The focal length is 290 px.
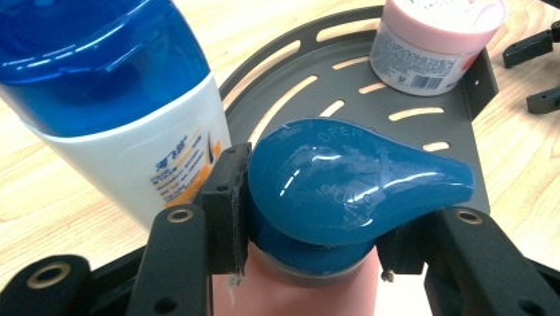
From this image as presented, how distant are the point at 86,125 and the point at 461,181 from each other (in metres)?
0.095

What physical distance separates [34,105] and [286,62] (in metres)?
0.250

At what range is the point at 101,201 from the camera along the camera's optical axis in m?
0.215

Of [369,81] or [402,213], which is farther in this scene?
[369,81]

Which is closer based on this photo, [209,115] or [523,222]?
[209,115]

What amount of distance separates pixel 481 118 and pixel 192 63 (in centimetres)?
28.1

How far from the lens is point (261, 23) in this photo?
13.31 inches

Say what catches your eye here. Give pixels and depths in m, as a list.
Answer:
- pink bottle [298,295]: 0.092 m
- white bottle [137,131]: 0.078 m
- tray [298,98]: 0.274 m
- pink jar [432,38]: 0.228 m

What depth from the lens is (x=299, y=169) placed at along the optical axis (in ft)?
0.246

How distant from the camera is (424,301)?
0.185m

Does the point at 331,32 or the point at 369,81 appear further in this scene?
the point at 331,32

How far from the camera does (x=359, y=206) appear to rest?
0.071m

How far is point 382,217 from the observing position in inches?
2.84

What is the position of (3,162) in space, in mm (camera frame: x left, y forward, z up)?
(220, 230, -4)

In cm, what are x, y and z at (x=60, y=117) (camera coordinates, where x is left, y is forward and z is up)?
(5.1, 6.7, 1.0)

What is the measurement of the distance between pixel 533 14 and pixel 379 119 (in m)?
0.293

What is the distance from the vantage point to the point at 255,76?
10.81 inches

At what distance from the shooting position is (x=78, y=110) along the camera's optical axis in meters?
0.067
